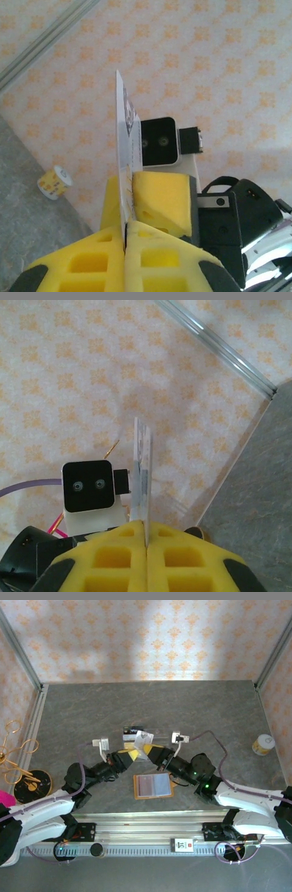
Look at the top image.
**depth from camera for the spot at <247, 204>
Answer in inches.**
9.4 inches

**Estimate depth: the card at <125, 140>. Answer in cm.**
11.1 centimetres

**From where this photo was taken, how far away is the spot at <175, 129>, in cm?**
20.8 centimetres

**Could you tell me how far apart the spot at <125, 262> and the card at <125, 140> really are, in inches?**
2.3 inches

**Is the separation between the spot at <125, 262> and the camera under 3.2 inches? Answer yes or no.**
Yes

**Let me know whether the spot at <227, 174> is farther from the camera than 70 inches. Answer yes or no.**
No

